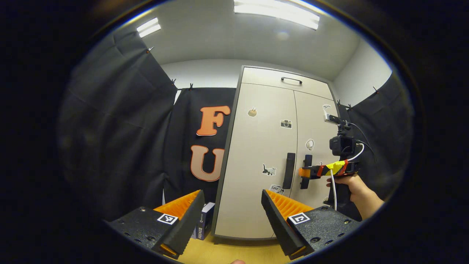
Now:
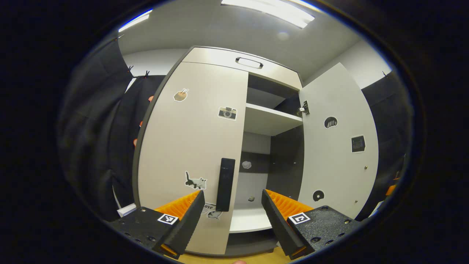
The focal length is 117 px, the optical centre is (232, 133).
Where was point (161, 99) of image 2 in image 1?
[238, 115]
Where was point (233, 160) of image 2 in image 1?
[294, 155]
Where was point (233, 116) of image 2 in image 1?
[290, 126]
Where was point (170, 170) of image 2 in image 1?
[252, 165]
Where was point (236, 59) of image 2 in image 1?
[282, 79]
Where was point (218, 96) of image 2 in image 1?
[278, 112]
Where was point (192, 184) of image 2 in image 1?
[267, 173]
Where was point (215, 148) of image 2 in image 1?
[280, 150]
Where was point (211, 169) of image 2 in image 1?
[279, 162]
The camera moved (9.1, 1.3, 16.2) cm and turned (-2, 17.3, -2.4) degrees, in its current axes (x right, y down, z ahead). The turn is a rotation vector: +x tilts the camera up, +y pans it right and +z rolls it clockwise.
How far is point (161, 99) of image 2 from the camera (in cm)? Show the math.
Same point in image 1: (238, 115)
Lens distortion: too large to triangulate
Depth by eye ≈ 27.7 cm
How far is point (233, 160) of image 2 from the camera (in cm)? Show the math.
Same point in image 1: (294, 155)
Lens distortion: too large to triangulate
Depth by eye ≈ 24.8 cm
